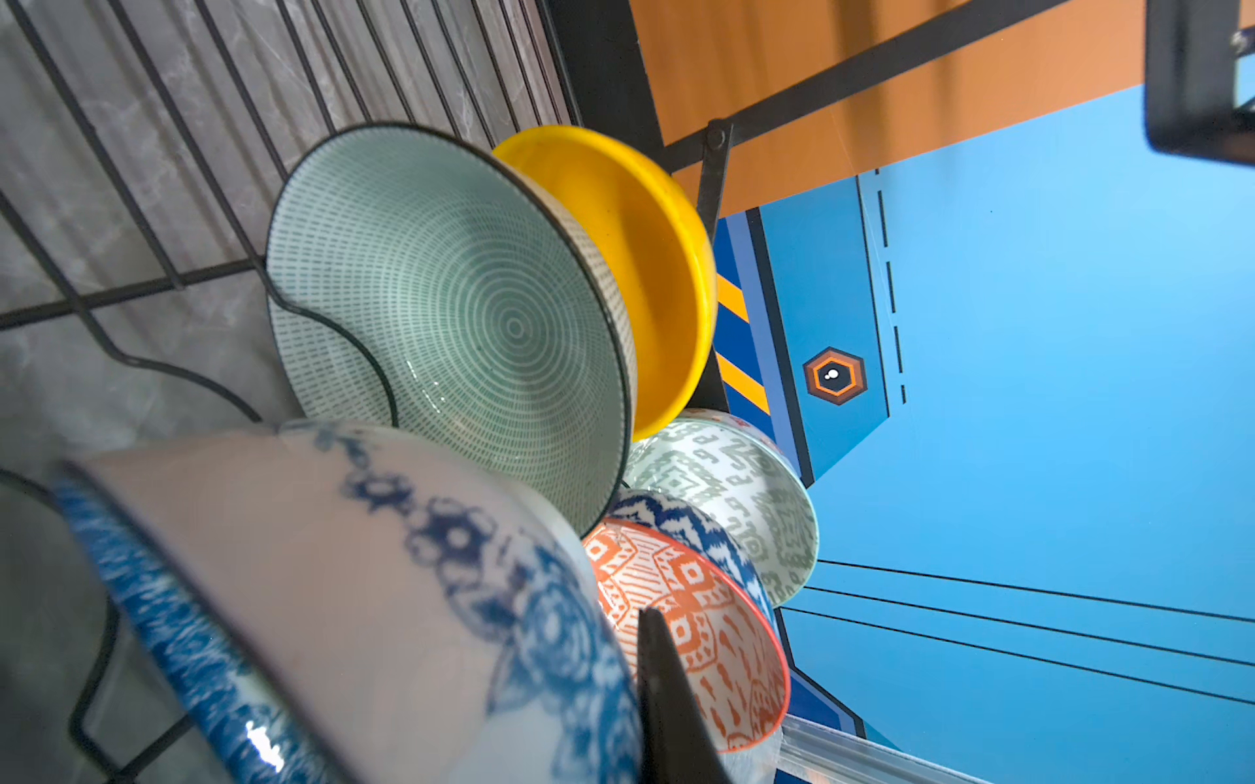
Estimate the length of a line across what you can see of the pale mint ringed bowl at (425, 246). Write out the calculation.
Actual size ≈ 10.0 cm
Edge pixels: (281, 193), (634, 404)
Size in the image = √((634 − 281)² + (404 − 193)²) = 411 px
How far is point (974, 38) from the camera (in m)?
0.153
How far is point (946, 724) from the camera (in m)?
0.441
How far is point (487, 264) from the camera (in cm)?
14.5
